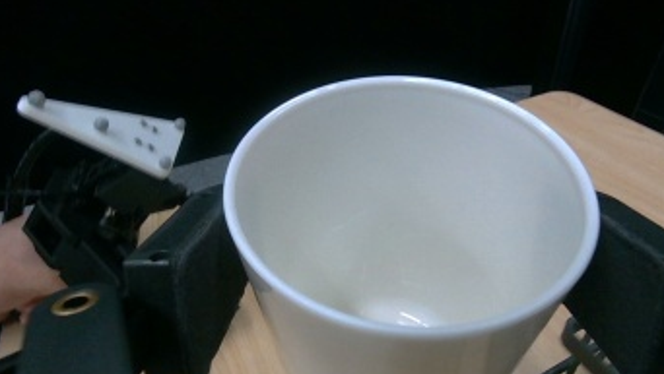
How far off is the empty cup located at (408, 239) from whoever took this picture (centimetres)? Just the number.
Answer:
13.1
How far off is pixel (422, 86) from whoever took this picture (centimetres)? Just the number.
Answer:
9.9
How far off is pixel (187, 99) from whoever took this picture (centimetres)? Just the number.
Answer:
82.0
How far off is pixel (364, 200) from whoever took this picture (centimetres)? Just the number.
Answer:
12.1
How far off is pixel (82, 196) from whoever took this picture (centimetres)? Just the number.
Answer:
23.9
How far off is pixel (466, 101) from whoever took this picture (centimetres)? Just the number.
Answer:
9.6
